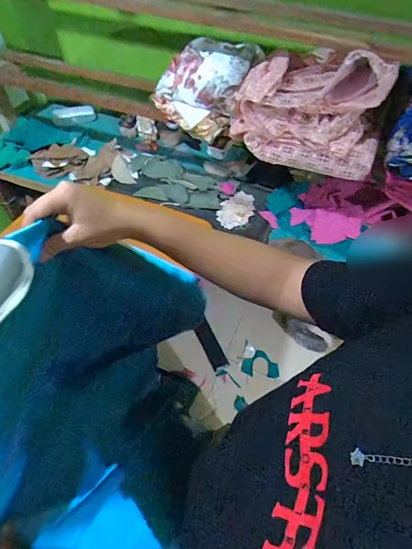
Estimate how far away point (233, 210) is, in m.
1.016
